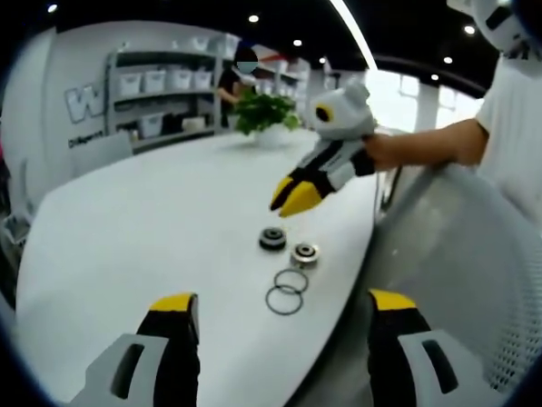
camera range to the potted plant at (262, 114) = 0.841 m
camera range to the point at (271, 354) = 0.149 m
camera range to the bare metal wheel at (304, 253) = 0.261 m
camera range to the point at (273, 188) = 0.504 m
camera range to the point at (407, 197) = 0.306 m
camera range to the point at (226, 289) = 0.222 m
